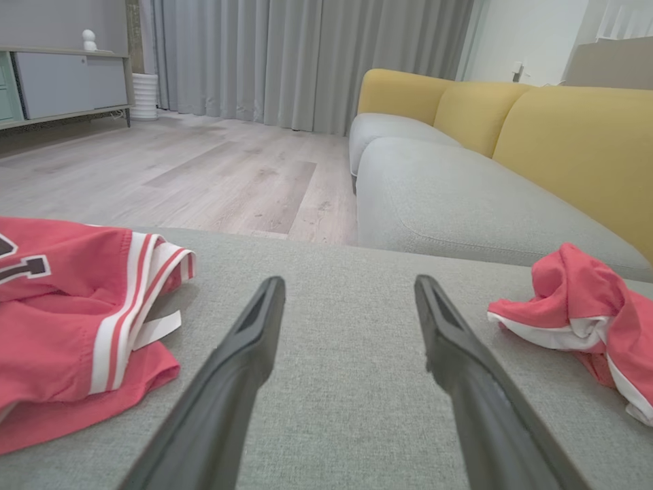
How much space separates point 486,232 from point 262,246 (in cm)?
43.0

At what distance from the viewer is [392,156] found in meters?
1.123

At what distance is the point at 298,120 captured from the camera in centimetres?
354.2

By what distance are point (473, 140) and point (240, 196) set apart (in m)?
1.249

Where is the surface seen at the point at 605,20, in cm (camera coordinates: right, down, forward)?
(127.7, -103.4, 142.5)

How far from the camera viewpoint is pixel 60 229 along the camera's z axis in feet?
0.786

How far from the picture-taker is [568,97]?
109.8cm

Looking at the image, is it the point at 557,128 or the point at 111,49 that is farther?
the point at 111,49

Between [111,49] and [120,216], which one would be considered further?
[111,49]

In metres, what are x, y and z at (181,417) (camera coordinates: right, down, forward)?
(-0.027, 0.032, 0.061)

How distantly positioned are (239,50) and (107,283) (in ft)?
12.106

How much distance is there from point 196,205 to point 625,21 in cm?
208.6

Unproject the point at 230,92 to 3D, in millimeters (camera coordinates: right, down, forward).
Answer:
(-973, -1544, 3493)

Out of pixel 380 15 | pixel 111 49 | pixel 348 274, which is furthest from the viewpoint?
pixel 380 15

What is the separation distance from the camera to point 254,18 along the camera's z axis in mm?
3204

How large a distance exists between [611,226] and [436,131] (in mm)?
1368

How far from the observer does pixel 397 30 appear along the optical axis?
3.194m

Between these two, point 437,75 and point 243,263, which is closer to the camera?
point 243,263

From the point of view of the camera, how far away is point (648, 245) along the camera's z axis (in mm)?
676

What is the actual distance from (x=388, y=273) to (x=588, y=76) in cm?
170.7

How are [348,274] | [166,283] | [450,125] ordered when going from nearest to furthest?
[166,283]
[348,274]
[450,125]

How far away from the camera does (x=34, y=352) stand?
17.3 cm

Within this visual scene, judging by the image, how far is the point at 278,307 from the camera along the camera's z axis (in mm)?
95
